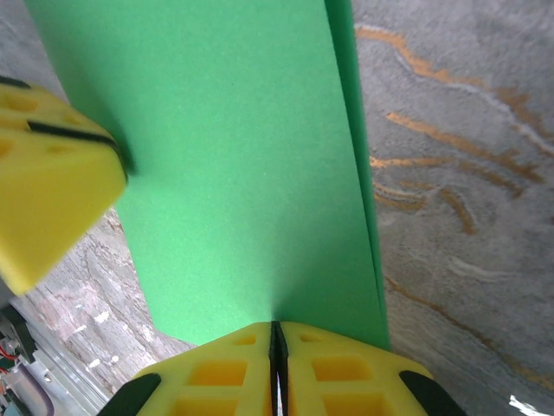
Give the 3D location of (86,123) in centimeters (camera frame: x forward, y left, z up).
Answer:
(9.9, 5.7, 2.5)

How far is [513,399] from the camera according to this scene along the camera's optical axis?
0.200ft

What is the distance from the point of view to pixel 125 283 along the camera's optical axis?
0.14 m

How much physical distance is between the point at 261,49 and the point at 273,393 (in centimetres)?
6.3

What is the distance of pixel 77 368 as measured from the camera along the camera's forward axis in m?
0.28

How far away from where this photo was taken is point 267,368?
0.07m

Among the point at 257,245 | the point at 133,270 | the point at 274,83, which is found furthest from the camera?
the point at 133,270

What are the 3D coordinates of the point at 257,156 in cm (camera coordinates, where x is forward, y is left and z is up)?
(7.3, 0.4, 1.1)

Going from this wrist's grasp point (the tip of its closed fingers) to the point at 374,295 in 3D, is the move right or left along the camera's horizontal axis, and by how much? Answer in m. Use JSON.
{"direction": "right", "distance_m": 0.019}

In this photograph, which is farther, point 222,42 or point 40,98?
point 40,98

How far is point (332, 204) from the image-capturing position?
0.07 m

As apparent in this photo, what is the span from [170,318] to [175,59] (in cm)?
9.4

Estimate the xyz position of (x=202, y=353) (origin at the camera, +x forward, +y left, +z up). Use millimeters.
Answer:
(72, 16, -31)

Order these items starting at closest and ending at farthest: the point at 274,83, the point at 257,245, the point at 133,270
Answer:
the point at 274,83
the point at 257,245
the point at 133,270

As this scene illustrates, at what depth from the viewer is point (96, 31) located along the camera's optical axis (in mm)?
87

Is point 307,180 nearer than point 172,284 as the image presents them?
Yes

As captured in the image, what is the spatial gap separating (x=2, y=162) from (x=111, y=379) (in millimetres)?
201

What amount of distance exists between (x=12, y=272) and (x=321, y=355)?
0.07m

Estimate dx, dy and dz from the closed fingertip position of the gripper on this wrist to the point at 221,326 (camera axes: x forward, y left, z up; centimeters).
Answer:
(1.5, 1.9, -0.2)

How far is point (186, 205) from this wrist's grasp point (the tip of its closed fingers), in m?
0.04

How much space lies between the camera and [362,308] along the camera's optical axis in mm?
72

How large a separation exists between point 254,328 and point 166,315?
0.06 metres

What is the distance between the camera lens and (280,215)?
0.247ft

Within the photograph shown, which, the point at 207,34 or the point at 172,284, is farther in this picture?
the point at 172,284

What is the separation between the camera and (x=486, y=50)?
44 millimetres

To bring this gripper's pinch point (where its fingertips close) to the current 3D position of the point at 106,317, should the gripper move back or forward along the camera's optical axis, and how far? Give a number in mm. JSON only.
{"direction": "forward", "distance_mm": 85}

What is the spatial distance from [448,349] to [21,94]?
0.13 meters
